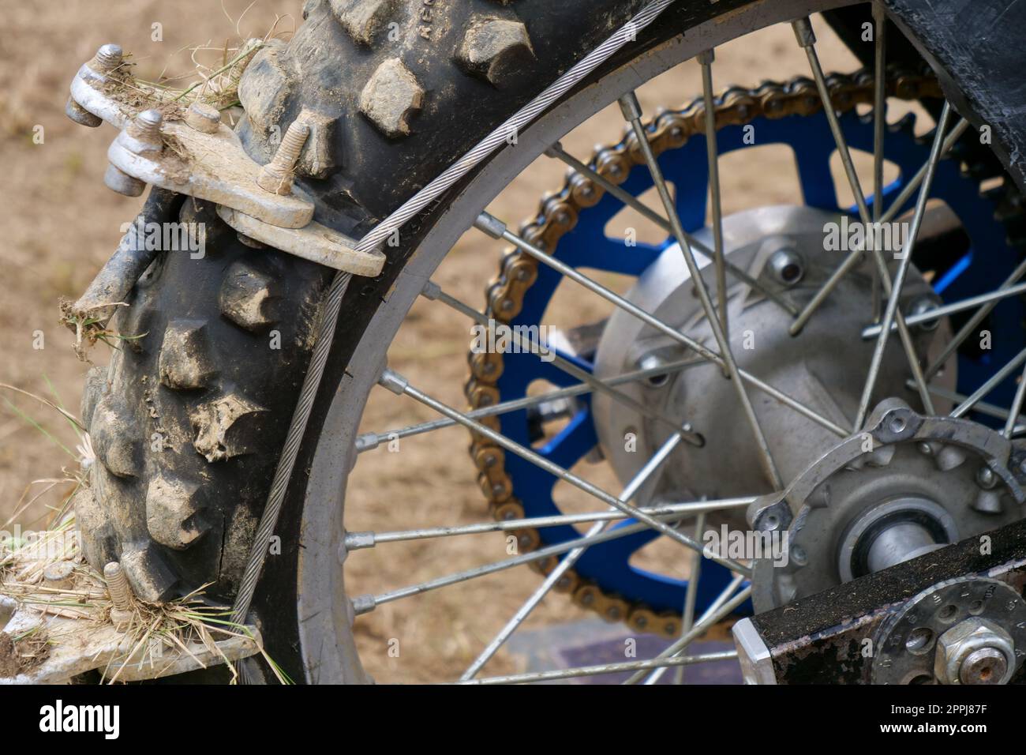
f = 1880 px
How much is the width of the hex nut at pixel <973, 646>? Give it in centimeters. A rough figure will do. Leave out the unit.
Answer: 3
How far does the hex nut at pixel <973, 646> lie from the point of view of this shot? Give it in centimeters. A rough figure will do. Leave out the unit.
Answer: 73
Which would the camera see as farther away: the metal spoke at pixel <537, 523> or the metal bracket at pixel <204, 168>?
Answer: metal spoke
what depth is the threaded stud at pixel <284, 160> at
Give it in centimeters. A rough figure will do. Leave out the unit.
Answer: 68
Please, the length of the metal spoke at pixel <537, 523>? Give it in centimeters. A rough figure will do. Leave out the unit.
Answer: 18
